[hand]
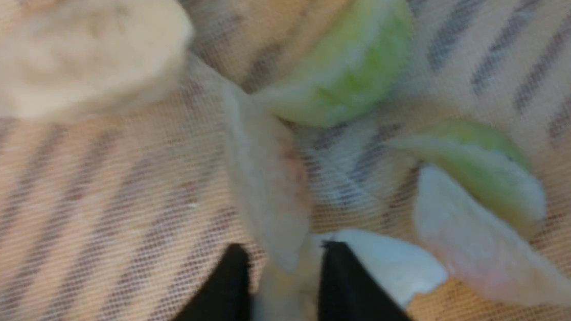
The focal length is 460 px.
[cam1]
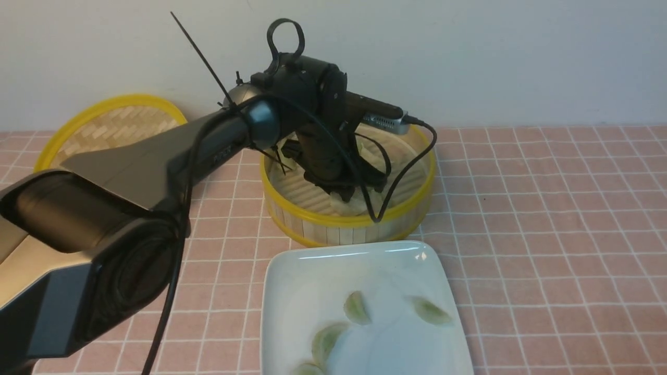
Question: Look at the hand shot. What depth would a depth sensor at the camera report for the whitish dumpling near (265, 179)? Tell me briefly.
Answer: 0.117 meters.

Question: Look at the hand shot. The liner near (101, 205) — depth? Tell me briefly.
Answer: Depth: 0.131 meters.

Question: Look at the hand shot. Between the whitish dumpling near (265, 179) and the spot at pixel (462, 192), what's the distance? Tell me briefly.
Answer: About 0.050 meters apart.

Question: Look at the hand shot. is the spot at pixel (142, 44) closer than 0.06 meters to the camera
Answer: no

